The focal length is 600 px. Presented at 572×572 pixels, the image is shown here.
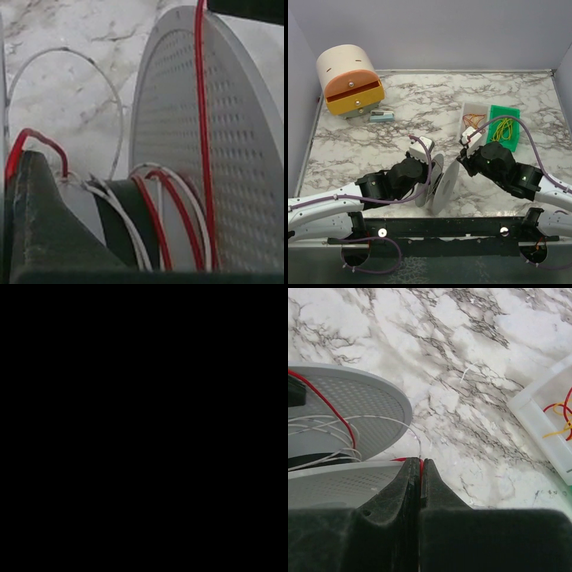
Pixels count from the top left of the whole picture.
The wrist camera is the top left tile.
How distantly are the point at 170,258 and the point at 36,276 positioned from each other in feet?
0.53

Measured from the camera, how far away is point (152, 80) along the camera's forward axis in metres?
0.22

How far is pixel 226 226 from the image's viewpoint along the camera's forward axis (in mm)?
171

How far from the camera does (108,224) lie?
194 millimetres

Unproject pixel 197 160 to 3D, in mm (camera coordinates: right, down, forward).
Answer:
(16, 5, 186)

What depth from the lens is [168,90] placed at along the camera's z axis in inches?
8.11

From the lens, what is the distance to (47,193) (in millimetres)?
111

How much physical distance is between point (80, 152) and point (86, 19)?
0.08 m

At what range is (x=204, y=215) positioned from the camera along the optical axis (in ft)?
0.60

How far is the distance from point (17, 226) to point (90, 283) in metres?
0.06

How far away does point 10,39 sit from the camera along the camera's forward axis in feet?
1.09

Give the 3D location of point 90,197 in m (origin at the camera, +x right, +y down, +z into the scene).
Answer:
(-0.017, 0.018, 0.197)

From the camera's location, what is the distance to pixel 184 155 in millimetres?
195
